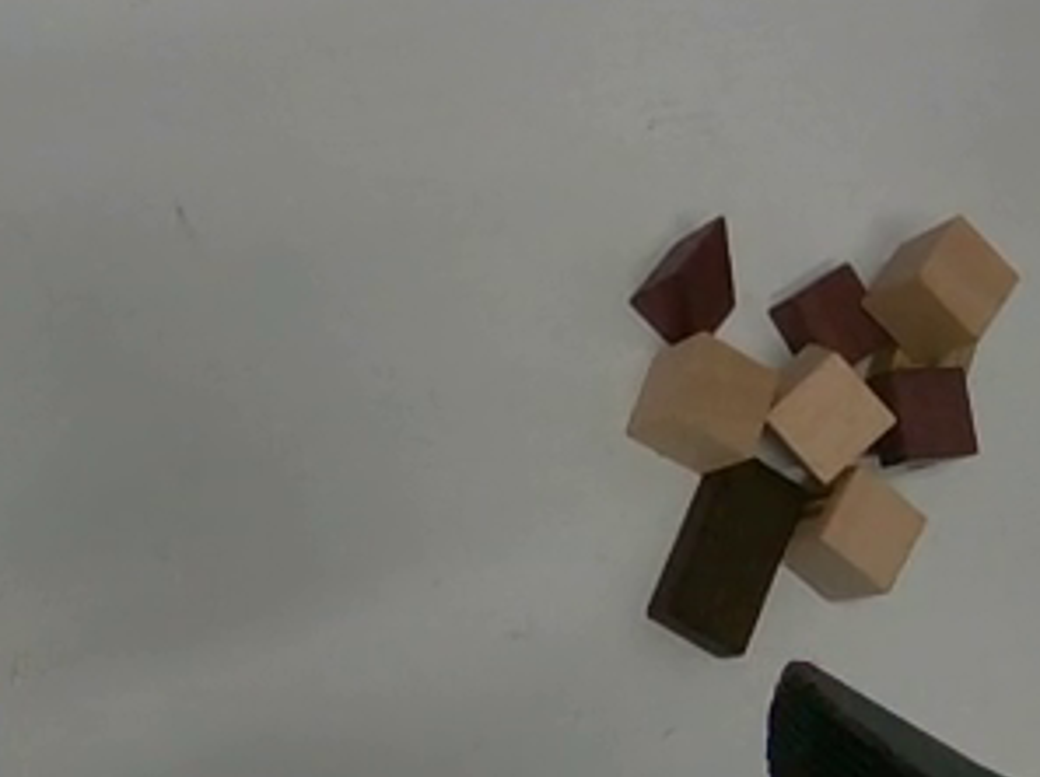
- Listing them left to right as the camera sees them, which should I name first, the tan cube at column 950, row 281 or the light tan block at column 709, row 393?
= the light tan block
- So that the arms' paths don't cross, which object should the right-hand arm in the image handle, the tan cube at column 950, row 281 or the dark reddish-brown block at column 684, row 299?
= the tan cube
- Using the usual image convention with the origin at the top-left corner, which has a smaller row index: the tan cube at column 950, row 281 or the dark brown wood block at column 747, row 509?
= the tan cube
